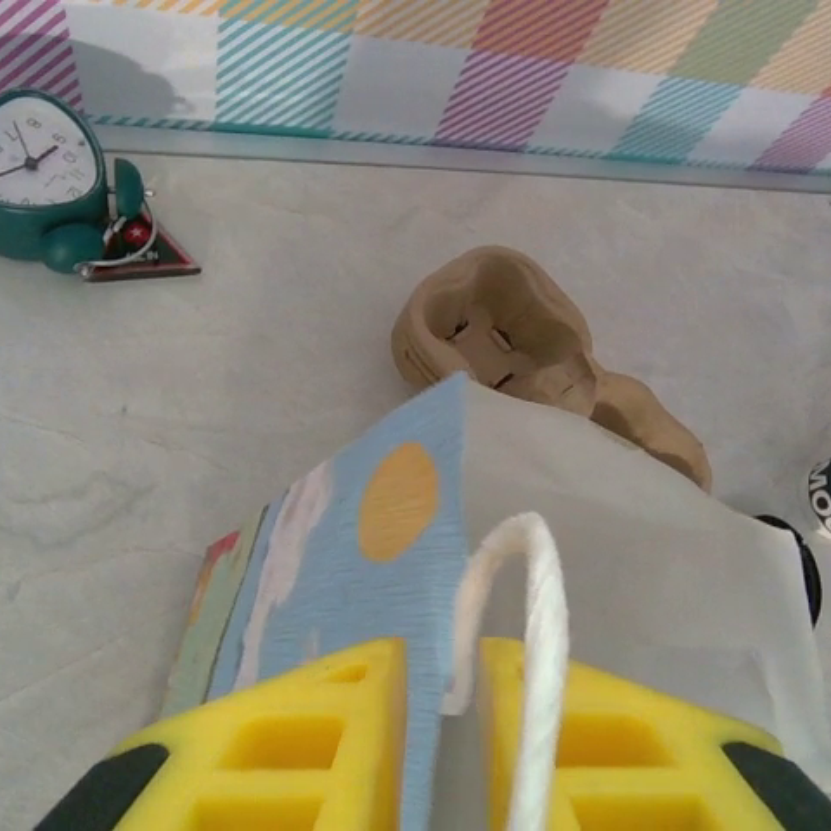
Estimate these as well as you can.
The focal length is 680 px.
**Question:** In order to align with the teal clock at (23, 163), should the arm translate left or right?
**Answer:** left

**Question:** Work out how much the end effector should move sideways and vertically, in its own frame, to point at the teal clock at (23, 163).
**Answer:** Left by 0.235 m, up by 0.035 m

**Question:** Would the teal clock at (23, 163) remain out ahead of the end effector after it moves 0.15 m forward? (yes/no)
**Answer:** Yes

